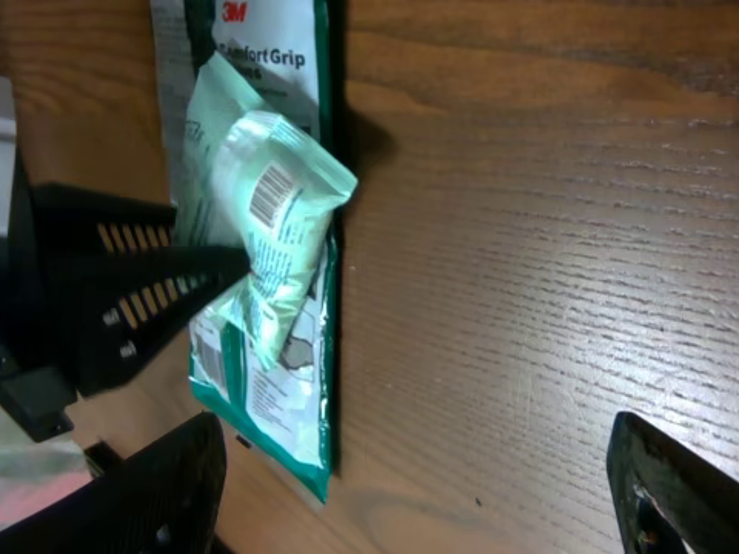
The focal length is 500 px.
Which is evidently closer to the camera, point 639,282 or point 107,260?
point 639,282

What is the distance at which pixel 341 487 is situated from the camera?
0.294 meters

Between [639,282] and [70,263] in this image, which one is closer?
[639,282]

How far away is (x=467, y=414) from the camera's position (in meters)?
0.208

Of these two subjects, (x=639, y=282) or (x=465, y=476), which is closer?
(x=639, y=282)

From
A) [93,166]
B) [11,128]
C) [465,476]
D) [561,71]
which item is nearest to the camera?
[561,71]

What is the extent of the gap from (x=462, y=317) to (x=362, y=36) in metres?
0.113

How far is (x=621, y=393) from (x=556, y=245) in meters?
0.053

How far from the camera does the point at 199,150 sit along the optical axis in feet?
0.718

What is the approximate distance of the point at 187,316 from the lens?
0.230 meters

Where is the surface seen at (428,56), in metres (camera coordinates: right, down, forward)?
(0.021, -0.076, 0.169)

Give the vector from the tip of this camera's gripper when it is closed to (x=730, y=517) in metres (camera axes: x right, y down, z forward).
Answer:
(0.040, -0.003, -0.033)

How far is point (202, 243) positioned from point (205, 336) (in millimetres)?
99

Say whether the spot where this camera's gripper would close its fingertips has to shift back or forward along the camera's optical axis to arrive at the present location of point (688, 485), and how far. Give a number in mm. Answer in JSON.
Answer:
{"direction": "back", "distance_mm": 24}

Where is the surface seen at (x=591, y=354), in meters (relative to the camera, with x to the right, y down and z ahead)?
(0.074, 0.026, 0.161)

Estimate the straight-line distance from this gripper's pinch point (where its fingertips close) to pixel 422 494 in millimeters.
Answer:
168

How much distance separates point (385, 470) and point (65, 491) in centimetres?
96.9

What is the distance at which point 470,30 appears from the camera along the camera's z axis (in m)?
0.156

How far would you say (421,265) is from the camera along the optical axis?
7.88 inches

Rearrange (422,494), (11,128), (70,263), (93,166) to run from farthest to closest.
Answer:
(93,166)
(422,494)
(70,263)
(11,128)

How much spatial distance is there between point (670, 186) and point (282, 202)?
0.439ft

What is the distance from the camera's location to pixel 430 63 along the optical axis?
0.170 m

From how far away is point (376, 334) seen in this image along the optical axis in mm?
231

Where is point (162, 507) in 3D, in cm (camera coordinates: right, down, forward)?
(-3.4, 3.8, 8.4)

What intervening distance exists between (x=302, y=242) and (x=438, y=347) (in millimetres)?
70

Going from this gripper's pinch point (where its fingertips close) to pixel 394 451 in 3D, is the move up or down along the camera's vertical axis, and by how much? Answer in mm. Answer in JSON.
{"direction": "down", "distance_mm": 53}

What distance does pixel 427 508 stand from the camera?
24.5 cm
